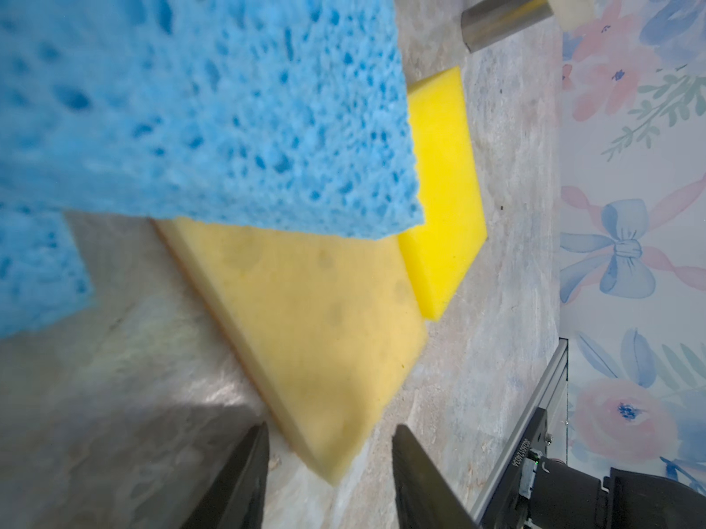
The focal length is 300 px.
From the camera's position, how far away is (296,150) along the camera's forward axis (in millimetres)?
57

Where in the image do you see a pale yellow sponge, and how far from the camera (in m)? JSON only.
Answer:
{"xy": [306, 320], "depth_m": 0.086}

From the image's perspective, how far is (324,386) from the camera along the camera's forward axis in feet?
0.299

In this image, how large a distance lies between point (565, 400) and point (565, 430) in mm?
70

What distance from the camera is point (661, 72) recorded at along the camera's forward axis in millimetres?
451

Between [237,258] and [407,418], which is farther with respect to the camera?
[407,418]

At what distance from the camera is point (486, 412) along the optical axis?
265 millimetres

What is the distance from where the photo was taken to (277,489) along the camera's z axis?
103 mm

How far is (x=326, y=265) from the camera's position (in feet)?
0.299

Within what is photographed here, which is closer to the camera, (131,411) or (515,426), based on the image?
(131,411)

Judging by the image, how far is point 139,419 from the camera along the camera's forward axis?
71mm

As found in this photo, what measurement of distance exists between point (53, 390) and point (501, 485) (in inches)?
13.87

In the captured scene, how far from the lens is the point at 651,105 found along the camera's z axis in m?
0.460

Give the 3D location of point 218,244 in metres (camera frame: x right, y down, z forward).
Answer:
(-0.032, -0.004, 0.066)

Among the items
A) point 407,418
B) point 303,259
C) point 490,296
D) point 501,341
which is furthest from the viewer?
point 501,341

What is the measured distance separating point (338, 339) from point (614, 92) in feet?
2.001

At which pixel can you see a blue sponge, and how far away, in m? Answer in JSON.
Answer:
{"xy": [187, 115], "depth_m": 0.045}

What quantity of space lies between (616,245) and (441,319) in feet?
1.555

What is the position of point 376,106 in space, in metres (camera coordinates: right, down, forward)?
(0.005, -0.035, 0.072)
